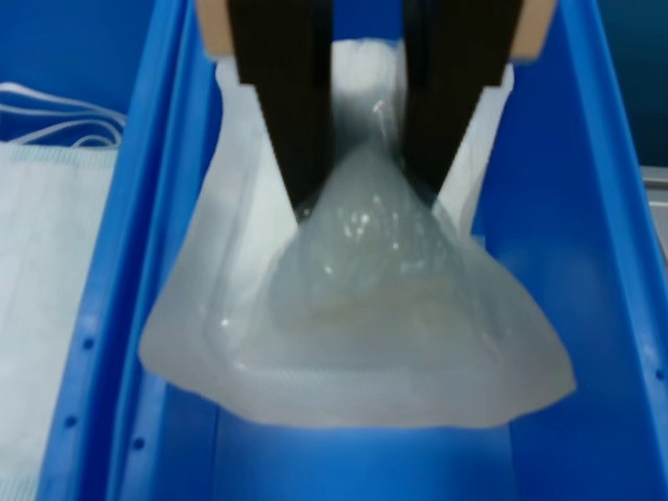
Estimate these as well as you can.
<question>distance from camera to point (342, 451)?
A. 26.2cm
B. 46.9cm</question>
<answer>A</answer>
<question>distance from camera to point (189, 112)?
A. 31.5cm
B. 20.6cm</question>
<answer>B</answer>
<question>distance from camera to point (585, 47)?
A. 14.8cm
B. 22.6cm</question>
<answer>B</answer>
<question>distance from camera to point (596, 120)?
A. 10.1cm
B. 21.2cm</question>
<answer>B</answer>
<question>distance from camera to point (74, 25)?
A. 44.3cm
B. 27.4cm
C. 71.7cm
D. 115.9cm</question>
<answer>B</answer>
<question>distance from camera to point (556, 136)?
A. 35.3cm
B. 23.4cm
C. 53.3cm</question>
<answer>B</answer>
